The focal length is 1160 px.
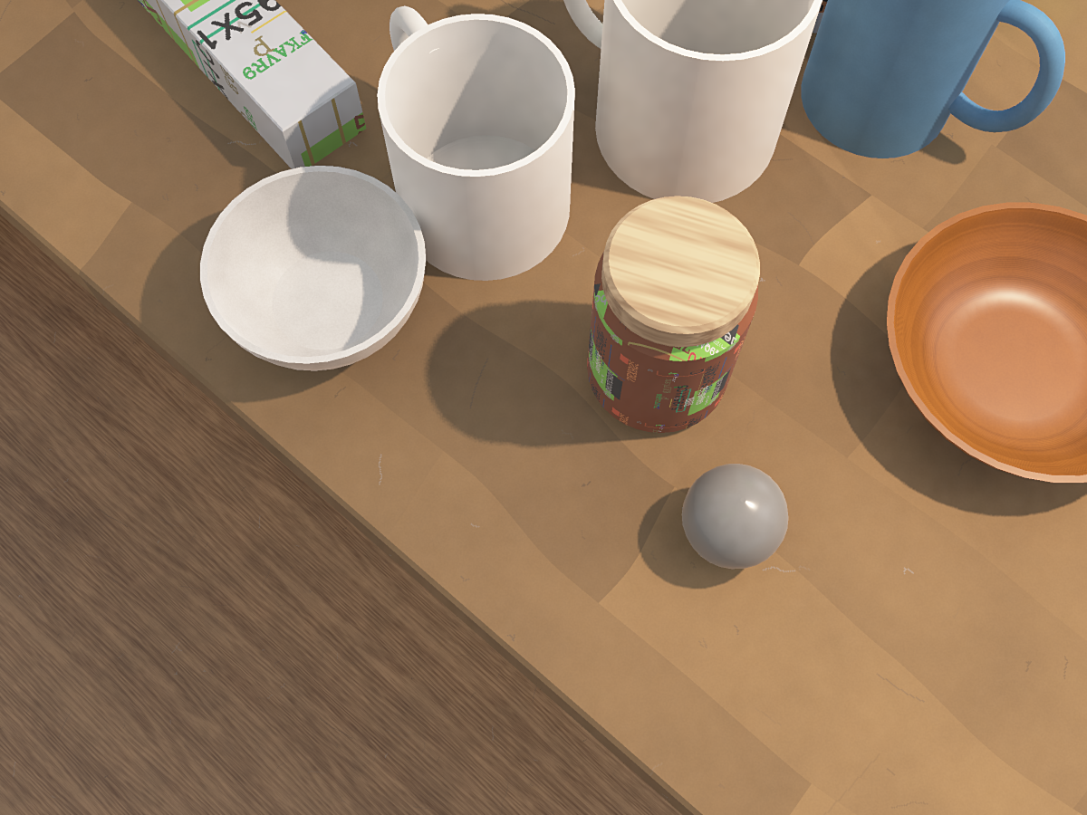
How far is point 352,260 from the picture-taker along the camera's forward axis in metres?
0.538

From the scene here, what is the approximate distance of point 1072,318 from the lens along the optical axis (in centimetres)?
52.7

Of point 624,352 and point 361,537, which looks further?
point 361,537

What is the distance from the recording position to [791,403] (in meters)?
0.517

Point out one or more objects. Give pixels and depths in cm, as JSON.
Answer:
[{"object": "ball", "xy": [735, 516], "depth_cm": 45.3}, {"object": "bowl", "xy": [999, 336], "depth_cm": 52.5}]

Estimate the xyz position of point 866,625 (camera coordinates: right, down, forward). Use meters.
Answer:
(0.133, 0.090, 0.479)

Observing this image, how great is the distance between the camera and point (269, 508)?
1353 millimetres

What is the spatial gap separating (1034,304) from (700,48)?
202mm

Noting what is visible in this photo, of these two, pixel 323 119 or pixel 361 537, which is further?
pixel 361 537

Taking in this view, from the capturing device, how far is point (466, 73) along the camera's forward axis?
521mm

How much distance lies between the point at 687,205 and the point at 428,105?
6.00 inches

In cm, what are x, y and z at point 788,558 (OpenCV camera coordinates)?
(10.3, 6.3, 49.0)

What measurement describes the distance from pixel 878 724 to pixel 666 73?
275mm

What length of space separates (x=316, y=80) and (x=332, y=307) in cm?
10.6

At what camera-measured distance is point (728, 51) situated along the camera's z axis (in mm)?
573

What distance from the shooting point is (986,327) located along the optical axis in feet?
1.727

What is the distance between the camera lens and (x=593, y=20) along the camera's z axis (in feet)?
1.827

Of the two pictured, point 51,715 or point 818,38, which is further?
point 51,715
